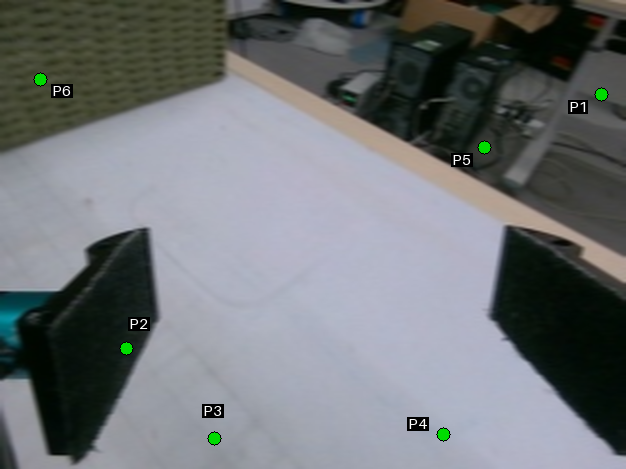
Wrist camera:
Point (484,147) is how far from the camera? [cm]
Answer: 179.9 cm
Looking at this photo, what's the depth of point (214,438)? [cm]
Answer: 20.9 cm
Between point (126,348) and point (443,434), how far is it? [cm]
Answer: 20.1 cm
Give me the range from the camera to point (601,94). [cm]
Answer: 156.0 cm
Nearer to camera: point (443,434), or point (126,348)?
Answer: point (126,348)
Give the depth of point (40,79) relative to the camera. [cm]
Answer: 33.9 cm
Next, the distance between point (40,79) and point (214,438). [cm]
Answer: 32.3 cm
